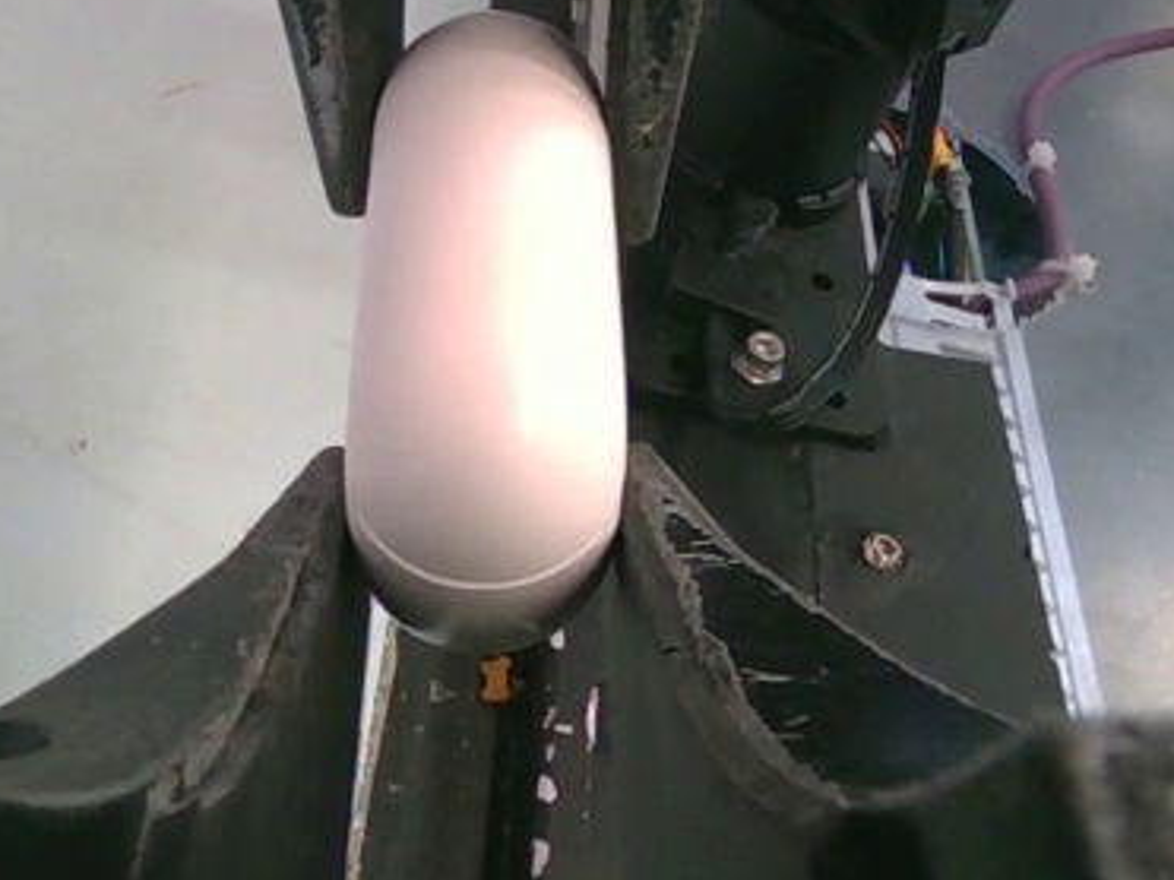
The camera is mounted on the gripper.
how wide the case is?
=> 2.4 centimeters.
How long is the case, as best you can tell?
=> 6.2 centimeters.
